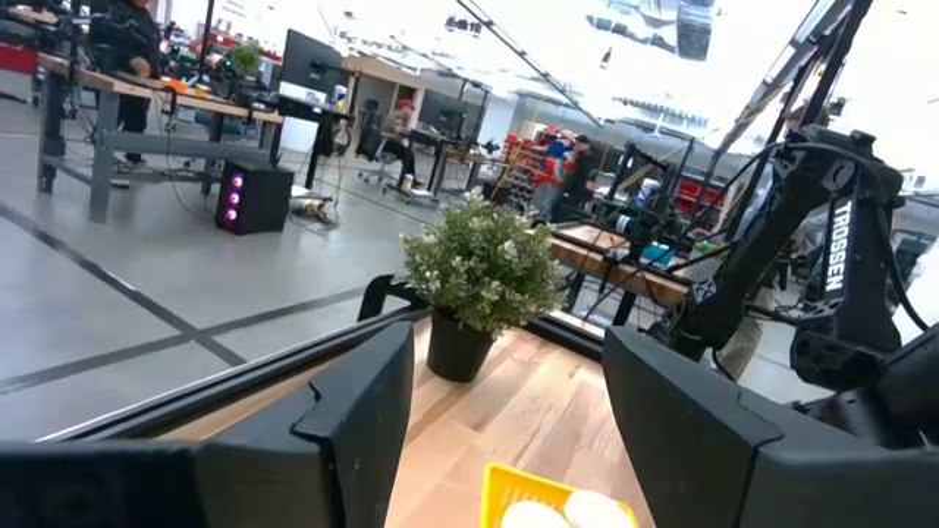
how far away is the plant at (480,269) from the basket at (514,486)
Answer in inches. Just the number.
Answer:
8.9
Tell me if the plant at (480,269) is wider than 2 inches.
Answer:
yes
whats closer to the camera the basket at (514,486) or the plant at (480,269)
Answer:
basket
